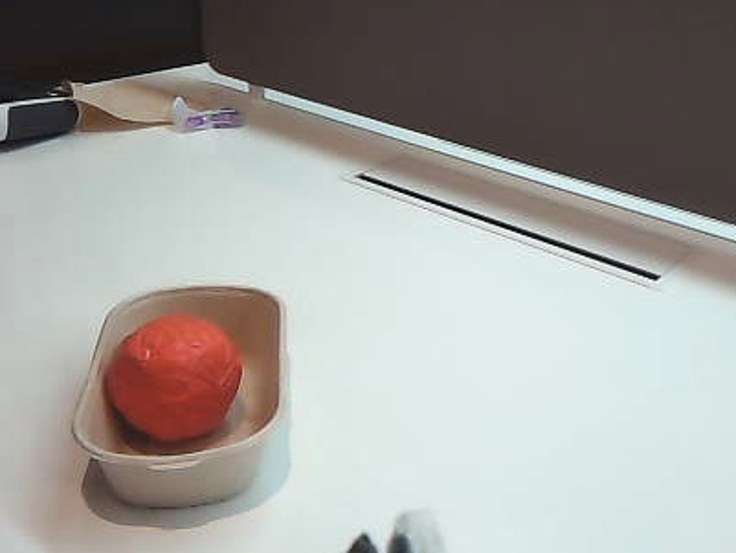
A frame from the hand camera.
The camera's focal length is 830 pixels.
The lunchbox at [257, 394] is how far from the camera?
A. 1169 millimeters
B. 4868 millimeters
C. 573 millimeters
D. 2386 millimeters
C.
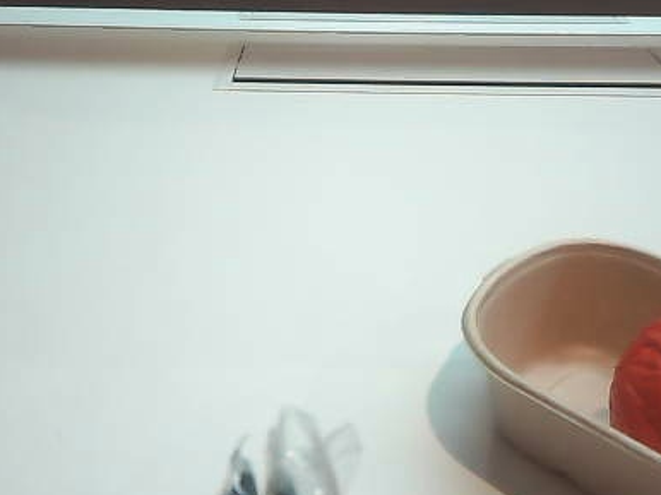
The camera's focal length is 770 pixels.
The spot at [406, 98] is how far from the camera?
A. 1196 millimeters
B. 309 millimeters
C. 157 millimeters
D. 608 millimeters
D.
